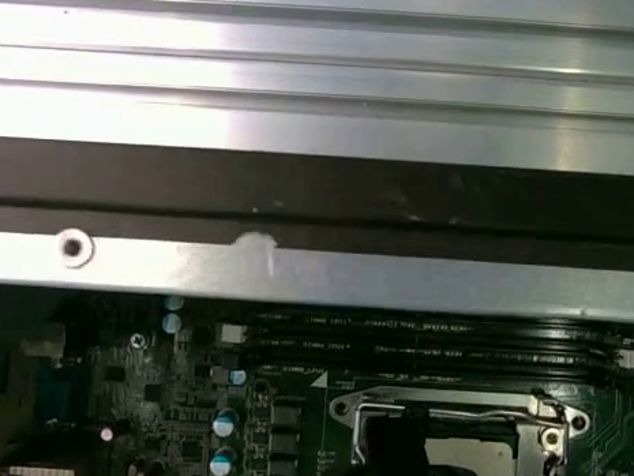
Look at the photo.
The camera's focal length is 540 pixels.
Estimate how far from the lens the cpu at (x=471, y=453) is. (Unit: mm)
It's roughly 203 mm from the lens.
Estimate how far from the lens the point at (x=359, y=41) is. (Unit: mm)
It's roughly 237 mm from the lens.
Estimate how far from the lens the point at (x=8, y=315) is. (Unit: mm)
It's roughly 154 mm from the lens.
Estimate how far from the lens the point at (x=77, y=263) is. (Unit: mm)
It's roughly 70 mm from the lens.
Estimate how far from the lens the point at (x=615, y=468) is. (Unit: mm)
It's roughly 207 mm from the lens.
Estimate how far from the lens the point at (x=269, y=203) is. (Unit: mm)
It's roughly 67 mm from the lens.
